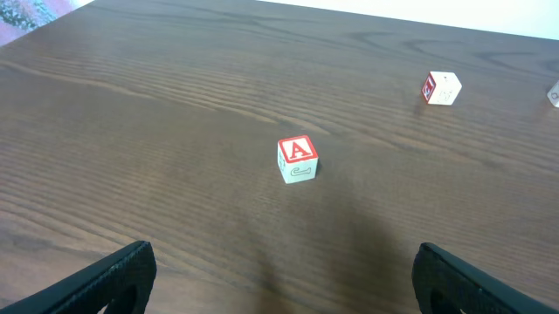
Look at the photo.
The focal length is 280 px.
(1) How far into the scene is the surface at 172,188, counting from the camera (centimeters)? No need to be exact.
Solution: 26cm
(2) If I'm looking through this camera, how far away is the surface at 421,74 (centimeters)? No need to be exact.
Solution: 40cm
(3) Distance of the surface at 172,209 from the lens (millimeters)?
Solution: 247mm
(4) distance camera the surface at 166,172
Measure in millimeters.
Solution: 274mm
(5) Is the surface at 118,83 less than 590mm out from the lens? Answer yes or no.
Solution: Yes
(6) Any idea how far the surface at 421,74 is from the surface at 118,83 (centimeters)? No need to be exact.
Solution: 41cm
